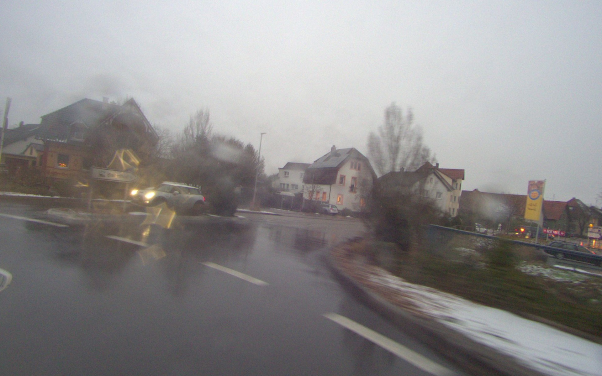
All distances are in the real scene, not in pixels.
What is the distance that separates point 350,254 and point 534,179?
33.5m

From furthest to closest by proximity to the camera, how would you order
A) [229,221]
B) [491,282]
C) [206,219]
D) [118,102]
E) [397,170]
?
[118,102]
[229,221]
[206,219]
[397,170]
[491,282]

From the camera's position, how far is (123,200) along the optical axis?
19221 millimetres

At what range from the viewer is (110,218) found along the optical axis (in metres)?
10.5

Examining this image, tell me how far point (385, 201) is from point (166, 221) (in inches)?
365

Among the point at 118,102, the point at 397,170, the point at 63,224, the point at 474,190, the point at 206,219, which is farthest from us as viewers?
the point at 474,190

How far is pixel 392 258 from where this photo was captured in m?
7.94

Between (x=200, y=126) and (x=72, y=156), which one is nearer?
(x=200, y=126)

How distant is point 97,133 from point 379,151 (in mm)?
18651

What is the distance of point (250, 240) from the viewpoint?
27.0m

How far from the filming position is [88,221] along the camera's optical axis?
9.76 meters

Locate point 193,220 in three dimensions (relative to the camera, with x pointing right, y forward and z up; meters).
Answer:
(-4.78, 13.60, -1.02)

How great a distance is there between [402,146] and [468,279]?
7.89 metres

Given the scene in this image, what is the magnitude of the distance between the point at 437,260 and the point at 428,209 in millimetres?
9136

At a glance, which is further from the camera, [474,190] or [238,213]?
[474,190]

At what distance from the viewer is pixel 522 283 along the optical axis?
194 inches

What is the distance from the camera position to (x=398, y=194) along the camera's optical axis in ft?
44.6

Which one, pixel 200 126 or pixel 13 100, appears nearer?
pixel 13 100

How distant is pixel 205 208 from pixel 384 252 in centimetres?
938

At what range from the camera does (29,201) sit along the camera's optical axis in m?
12.7

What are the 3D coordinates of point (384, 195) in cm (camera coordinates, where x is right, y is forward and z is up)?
(356, 1346, 5)

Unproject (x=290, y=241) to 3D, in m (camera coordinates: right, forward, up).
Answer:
(-2.76, 69.90, -9.71)

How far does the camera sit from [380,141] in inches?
514
